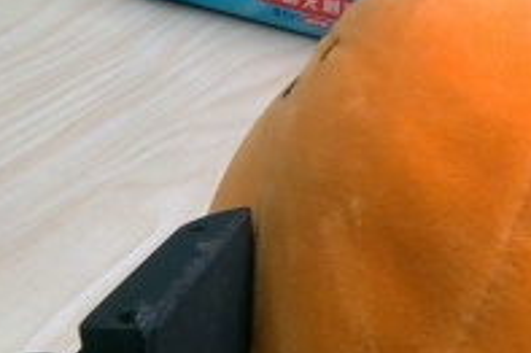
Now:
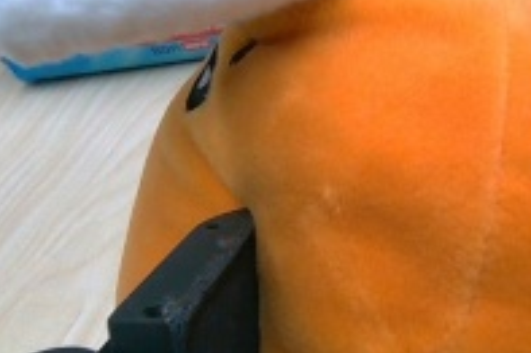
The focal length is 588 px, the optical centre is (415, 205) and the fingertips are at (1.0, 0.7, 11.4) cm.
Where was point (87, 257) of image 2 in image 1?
[169, 179]
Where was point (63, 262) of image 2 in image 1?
[143, 176]
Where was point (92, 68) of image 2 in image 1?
[207, 3]
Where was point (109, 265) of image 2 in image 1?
[192, 195]
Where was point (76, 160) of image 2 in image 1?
[172, 82]
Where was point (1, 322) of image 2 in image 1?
[70, 210]
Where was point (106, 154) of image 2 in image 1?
[203, 88]
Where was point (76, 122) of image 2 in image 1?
[177, 47]
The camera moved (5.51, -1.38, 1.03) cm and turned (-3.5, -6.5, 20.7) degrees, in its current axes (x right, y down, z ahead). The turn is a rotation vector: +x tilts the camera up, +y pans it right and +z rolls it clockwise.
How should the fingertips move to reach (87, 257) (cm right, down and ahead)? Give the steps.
Match in image 1: (169, 179)
Lens distortion: small
Without the rotation = (169, 179) rotated by (3.5, 6.5, -20.7) degrees = (243, 219)
Shift in x = 243 − 87 = 156 px
Pixels from centre = 243 − 415 = -172 px
Depth = (focal length × move right − pixels from centre × move ahead) ÷ shift = (588 × 5.51 − (-172) × 1.03) ÷ 156 = (3239.88 − (-177.16)) ÷ 156 = 3417.04 ÷ 156 = 21.9 cm
Right of the camera = (x − centre x) × depth ÷ focal length = (87 − 415) × 21.9 ÷ 588 = -12.2 cm
Down from the camera = (y − centre y) × depth ÷ focal length = (257 − 205) × 21.9 ÷ 588 = 1.9 cm
Offset = (right, down, depth) − fingertips = (-12.2, 1.9, 21.9) − (1.0, 0.7, 11.4) = (-13.2, 1.2, 10.5) cm
Between the fingers? no
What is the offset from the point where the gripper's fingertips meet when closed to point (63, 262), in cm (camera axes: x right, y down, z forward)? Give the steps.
Match in image 1: (143, 176)
Lens distortion: small
Without the rotation = (143, 176) rotated by (3.5, 6.5, -20.7) degrees = (220, 225)
Shift in x = 220 − 63 = 157 px
Pixels from centre = 220 − 415 = -195 px
Depth = (focal length × move right − pixels from centre × move ahead) ÷ shift = (588 × 5.51 − (-195) × 1.03) ÷ 157 = (3239.88 − (-200.85)) ÷ 157 = 3440.73 ÷ 157 = 21.9 cm
Right of the camera = (x − centre x) × depth ÷ focal length = (63 − 415) × 21.9 ÷ 588 = -13.1 cm
Down from the camera = (y − centre y) × depth ÷ focal length = (262 − 205) × 21.9 ÷ 588 = 2.1 cm
Offset = (right, down, depth) − fingertips = (-13.1, 2.1, 21.9) − (1.0, 0.7, 11.4) = (-14.1, 1.4, 10.5) cm
Between the fingers? no
